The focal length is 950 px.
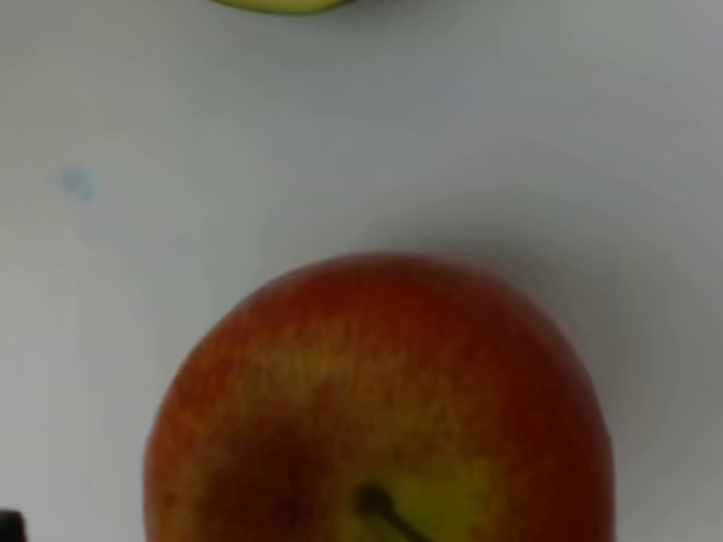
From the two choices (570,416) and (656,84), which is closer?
(570,416)

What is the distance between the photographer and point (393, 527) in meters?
0.139

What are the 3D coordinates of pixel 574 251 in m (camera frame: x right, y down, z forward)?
(0.045, -0.004, 0.199)

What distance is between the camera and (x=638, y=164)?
197 mm

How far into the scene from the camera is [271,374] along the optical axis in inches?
5.59

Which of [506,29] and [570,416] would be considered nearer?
[570,416]

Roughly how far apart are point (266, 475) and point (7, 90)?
12.2cm

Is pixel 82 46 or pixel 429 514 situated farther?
pixel 82 46

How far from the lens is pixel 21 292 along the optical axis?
0.217 meters

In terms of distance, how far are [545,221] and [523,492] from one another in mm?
78

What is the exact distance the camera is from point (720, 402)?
19.6 cm

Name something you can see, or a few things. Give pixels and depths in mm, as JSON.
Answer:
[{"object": "red apple", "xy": [377, 475], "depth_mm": 140}]

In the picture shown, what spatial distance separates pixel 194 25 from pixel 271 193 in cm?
3.9

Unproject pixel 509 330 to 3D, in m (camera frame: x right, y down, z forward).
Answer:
(0.023, 0.009, 0.145)

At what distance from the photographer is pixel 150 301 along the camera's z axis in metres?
0.213

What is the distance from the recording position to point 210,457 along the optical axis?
0.141m

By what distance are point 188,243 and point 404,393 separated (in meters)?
0.088

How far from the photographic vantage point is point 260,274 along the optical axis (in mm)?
209
